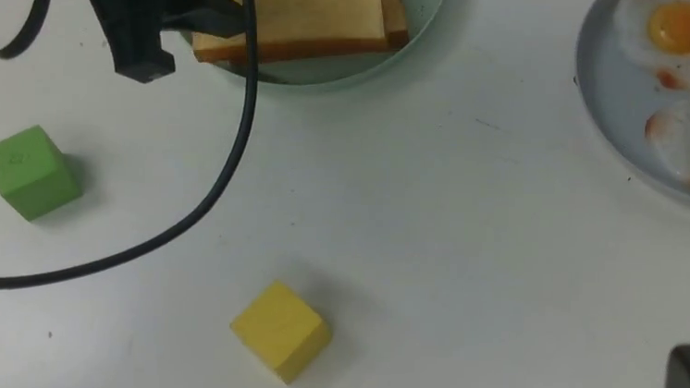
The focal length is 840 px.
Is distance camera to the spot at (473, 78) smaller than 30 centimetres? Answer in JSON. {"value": false}
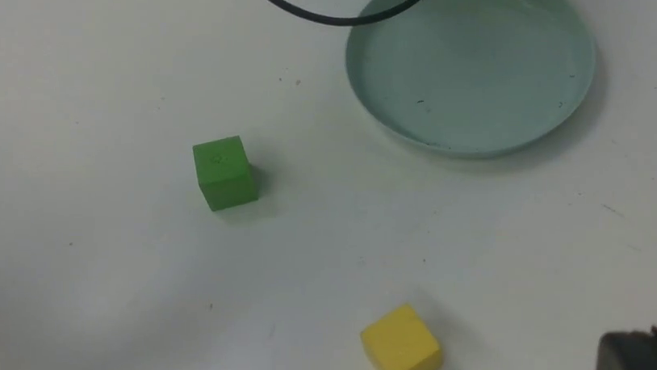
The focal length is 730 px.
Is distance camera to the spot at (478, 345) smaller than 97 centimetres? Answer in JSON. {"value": true}
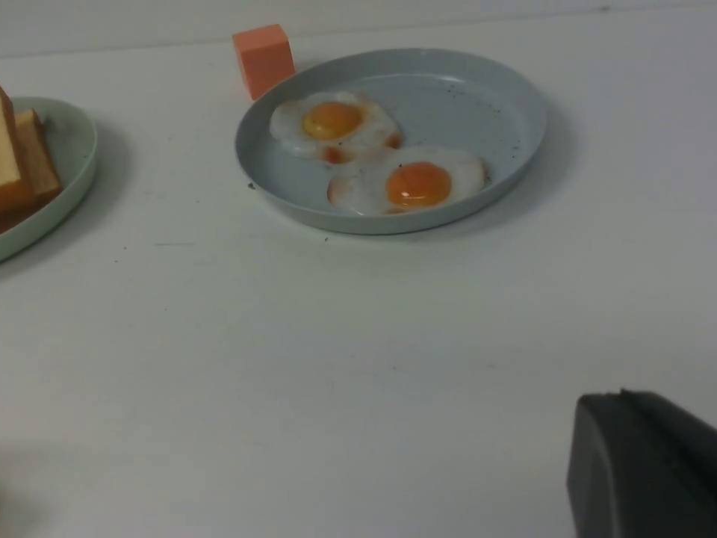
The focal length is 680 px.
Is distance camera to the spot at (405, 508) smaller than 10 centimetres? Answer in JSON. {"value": false}
